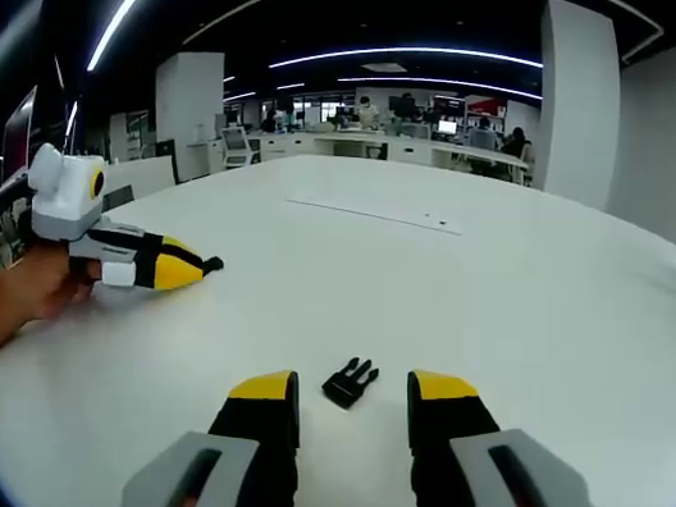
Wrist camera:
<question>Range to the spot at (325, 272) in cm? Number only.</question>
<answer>25.8</answer>
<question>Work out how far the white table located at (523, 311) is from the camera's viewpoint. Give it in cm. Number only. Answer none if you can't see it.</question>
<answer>19.6</answer>
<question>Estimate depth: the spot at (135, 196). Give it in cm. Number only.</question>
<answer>161.6</answer>
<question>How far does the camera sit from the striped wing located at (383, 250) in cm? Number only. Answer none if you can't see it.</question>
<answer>none</answer>
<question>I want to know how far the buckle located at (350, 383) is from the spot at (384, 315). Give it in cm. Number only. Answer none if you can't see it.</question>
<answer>7.3</answer>
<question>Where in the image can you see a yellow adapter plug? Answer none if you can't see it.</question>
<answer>none</answer>
